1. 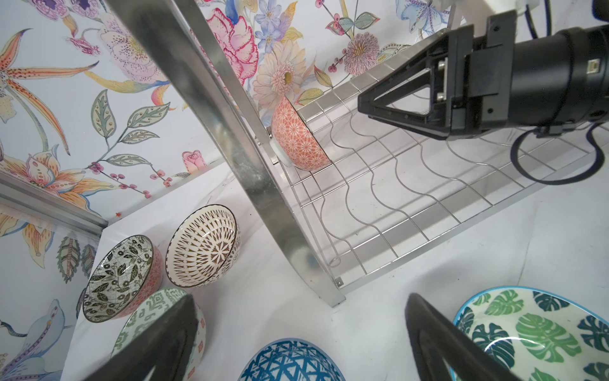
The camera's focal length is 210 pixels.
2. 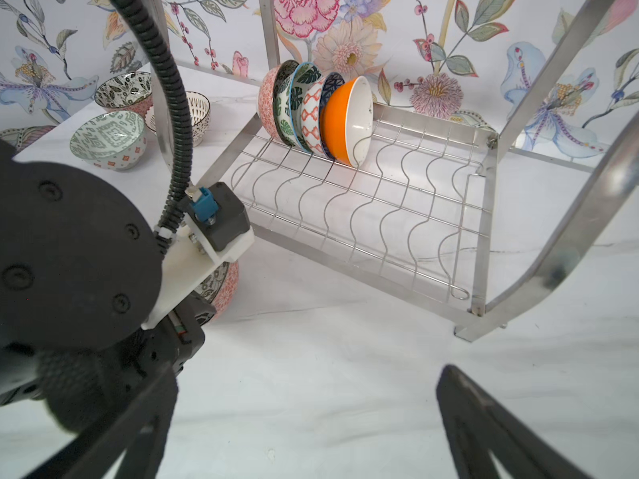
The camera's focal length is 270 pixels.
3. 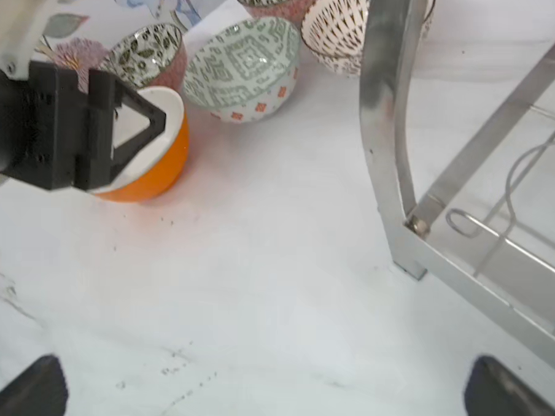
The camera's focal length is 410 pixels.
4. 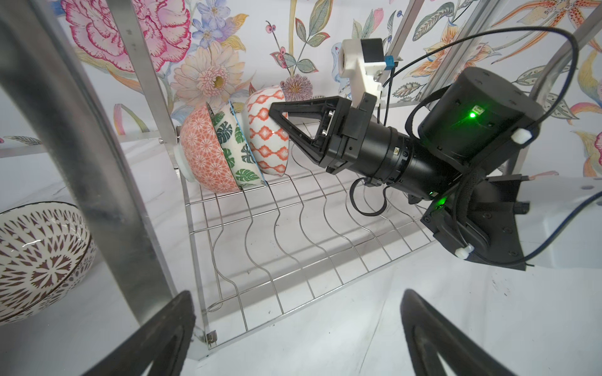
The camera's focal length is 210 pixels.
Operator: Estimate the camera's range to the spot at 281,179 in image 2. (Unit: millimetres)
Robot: 448
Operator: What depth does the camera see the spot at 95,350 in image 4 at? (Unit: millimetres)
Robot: 212
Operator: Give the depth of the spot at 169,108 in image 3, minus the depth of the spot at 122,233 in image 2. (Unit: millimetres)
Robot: 281
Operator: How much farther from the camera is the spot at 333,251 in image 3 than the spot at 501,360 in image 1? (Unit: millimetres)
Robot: 108
